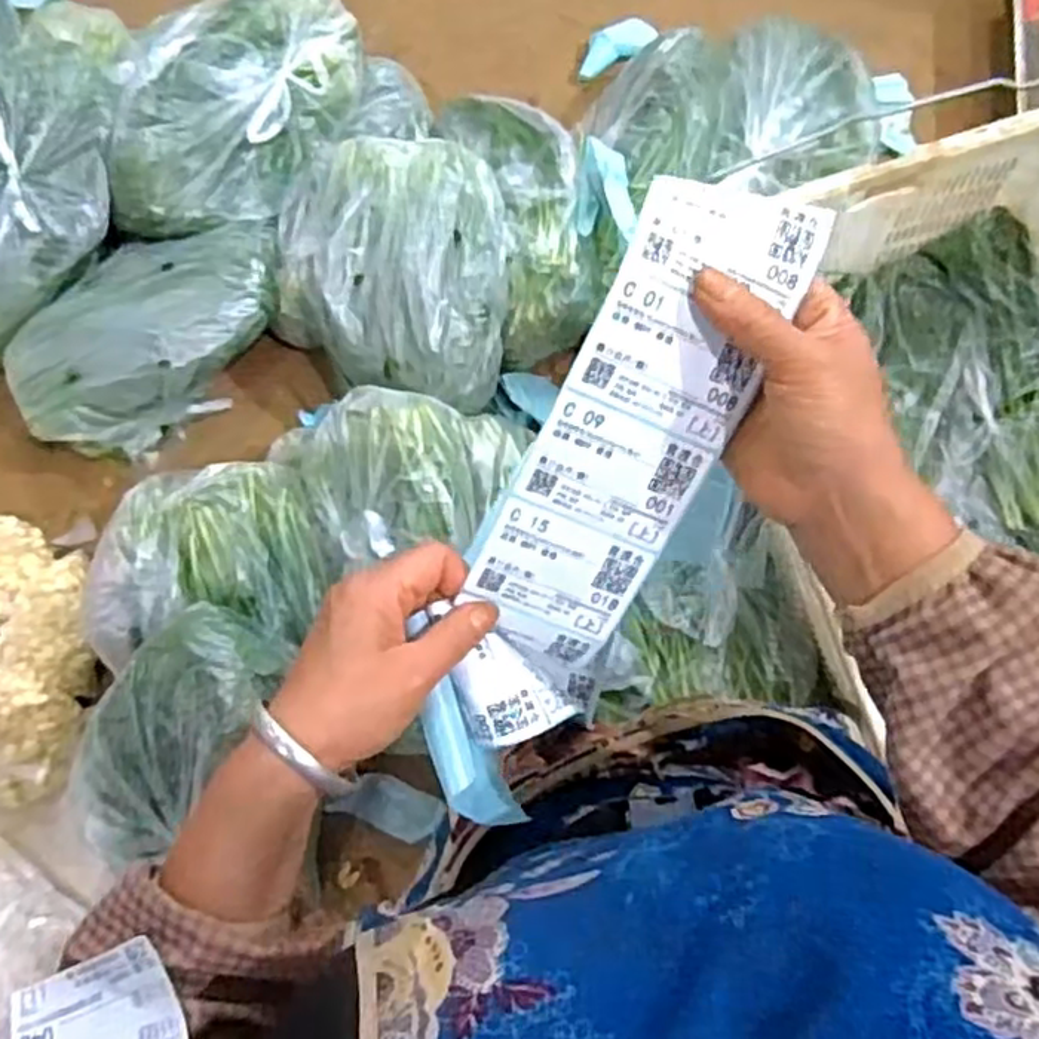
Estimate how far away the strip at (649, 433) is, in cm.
38.1
